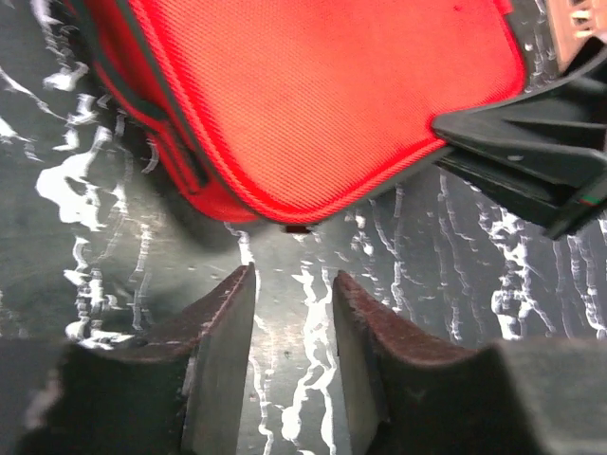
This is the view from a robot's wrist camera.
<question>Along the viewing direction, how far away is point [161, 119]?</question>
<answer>Looks like 16.6 cm.</answer>
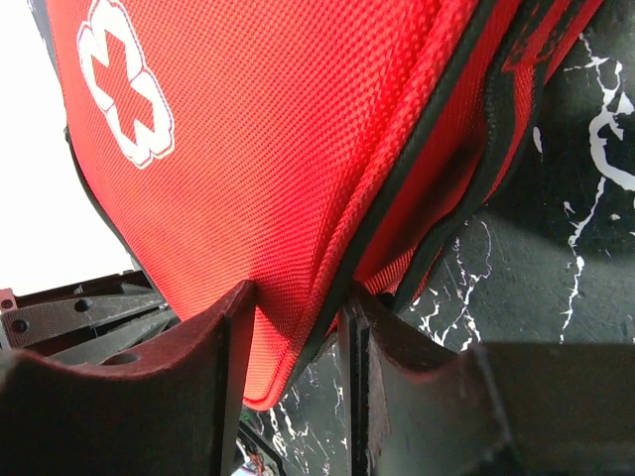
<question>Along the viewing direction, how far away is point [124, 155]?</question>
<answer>Looks like 17.7 cm.</answer>
